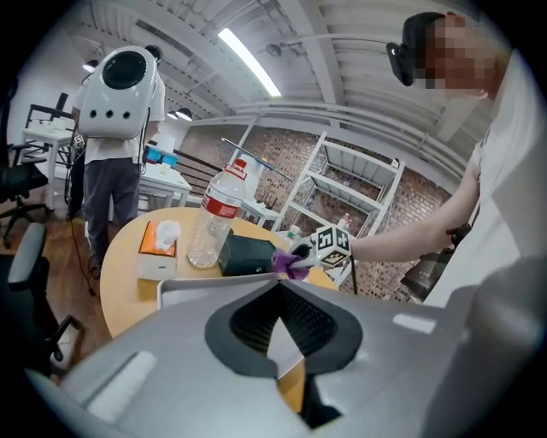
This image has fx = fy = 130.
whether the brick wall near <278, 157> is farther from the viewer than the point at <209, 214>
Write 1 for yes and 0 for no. 1
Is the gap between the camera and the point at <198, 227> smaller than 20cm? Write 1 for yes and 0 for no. 0
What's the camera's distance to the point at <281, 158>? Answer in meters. 2.379m
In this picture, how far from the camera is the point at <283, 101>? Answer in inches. 77.0in
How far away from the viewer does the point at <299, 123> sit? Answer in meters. 2.241m
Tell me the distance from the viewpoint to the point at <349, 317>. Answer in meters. 0.050m
